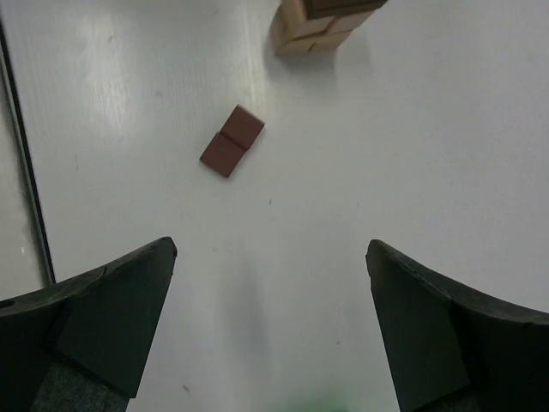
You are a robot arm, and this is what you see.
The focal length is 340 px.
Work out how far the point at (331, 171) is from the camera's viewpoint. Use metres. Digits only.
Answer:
0.332
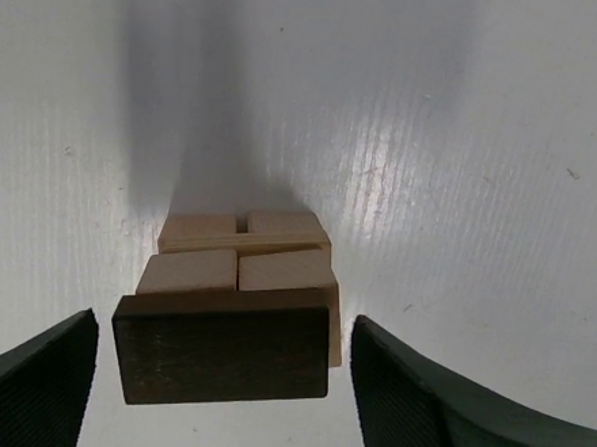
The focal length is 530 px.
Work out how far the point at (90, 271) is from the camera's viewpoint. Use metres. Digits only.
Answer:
0.226
